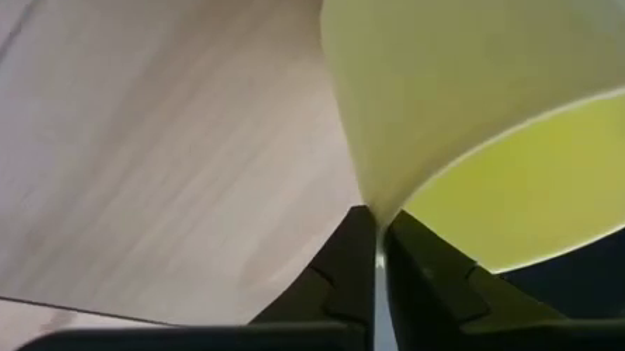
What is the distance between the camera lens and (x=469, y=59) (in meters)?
0.09

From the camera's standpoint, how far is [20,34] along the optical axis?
12.7 cm

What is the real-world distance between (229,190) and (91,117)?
5.8 centimetres

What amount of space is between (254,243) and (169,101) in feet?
0.26

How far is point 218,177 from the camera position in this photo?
0.588 ft

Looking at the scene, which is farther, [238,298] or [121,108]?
[238,298]

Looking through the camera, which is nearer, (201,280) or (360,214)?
(360,214)

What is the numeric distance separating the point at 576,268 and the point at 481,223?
2.40 meters

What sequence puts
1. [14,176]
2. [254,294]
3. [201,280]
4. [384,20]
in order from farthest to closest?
[254,294] → [201,280] → [14,176] → [384,20]

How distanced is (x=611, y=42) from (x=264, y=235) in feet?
0.52

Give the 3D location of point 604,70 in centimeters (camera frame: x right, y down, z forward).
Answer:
(5.1, -1.8, 7.5)

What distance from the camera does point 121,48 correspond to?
13.9 centimetres

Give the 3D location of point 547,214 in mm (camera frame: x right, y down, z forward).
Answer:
(74, 12, 139)

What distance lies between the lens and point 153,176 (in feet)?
0.55

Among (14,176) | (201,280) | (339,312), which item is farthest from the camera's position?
(201,280)

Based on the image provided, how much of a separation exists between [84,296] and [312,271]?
14.6 centimetres

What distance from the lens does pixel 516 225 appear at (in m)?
0.14

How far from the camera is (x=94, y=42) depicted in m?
0.14

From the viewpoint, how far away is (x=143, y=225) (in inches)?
7.02

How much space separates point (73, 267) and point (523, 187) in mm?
162

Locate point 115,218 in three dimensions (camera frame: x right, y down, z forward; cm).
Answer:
(-7.1, 1.5, 17.1)

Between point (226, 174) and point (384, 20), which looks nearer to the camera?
point (384, 20)

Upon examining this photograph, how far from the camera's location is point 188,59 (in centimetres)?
14.9
